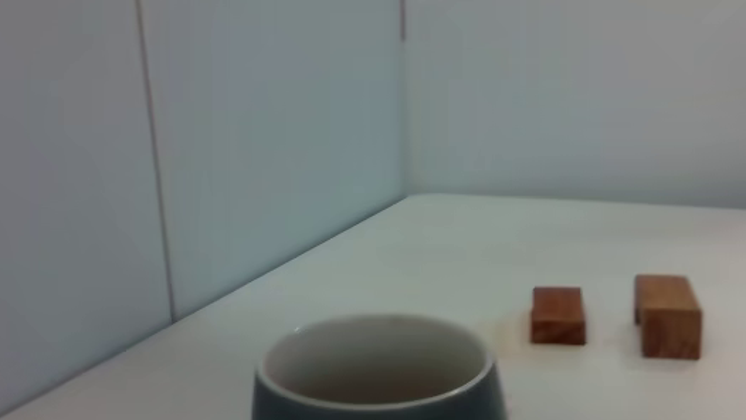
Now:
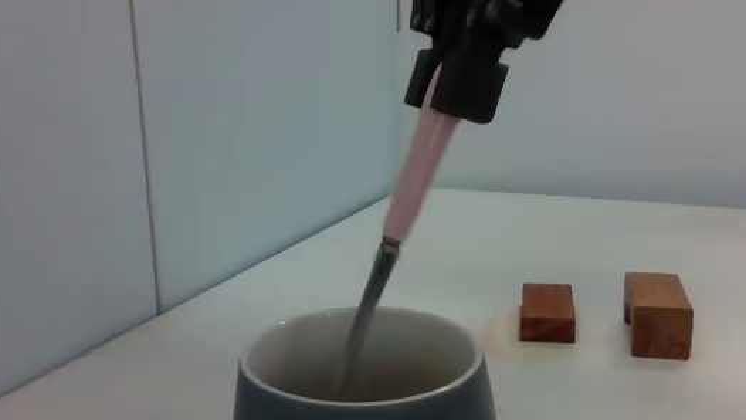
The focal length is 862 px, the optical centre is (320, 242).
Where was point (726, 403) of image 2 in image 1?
[736, 403]
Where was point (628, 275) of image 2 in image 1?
[638, 278]
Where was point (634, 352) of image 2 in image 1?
[645, 353]
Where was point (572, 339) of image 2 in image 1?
[582, 341]
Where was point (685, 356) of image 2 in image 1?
[696, 357]
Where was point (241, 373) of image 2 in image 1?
[258, 379]
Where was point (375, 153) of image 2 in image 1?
[384, 160]
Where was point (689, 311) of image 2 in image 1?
[699, 312]
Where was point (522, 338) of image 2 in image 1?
[533, 340]
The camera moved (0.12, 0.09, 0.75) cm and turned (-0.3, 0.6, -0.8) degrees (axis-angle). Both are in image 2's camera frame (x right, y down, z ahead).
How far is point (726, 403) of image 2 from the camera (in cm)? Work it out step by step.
In image 1: (736, 403)
Lens distortion: small
Corrected for the turn = (736, 403) rotated by (0.3, -0.6, 0.8) degrees = (722, 403)
Parallax in x = 722 − 726 = -4 px, too small to triangulate
Estimated depth ≈ 41.0 cm
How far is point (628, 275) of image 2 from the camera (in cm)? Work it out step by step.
In image 1: (638, 278)
Lens distortion: small
Corrected for the turn = (638, 278) rotated by (0.3, -0.6, 0.8) degrees = (627, 278)
Parallax in y = 278 − 275 = 3 px, too small to triangulate
Estimated depth ≈ 50.2 cm
